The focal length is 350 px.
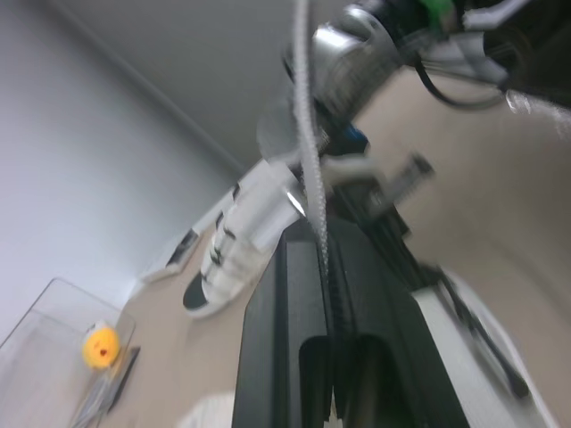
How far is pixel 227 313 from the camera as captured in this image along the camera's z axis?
0.438 metres

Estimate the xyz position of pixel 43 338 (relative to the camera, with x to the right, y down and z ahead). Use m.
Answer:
(-0.436, 0.230, 0.629)

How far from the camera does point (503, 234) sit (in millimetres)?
223

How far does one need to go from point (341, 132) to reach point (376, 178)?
0.177 feet

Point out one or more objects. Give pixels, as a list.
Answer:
- thin pale strap (305, 124)

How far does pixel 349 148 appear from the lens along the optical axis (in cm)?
25.3

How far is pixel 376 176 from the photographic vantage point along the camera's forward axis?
0.723 ft

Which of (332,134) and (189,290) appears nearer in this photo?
(332,134)

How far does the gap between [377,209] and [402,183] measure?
0.021m

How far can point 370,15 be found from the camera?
24.7cm

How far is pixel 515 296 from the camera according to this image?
0.193 m

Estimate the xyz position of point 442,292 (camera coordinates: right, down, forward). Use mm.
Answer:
(82, 43, 185)

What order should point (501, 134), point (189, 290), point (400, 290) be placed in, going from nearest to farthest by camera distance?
point (400, 290)
point (501, 134)
point (189, 290)

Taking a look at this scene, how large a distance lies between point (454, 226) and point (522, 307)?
8.1 cm

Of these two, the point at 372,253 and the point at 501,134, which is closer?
the point at 372,253

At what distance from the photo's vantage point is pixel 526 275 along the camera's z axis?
197mm

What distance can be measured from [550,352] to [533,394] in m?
0.022

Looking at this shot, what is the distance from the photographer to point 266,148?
0.911 ft
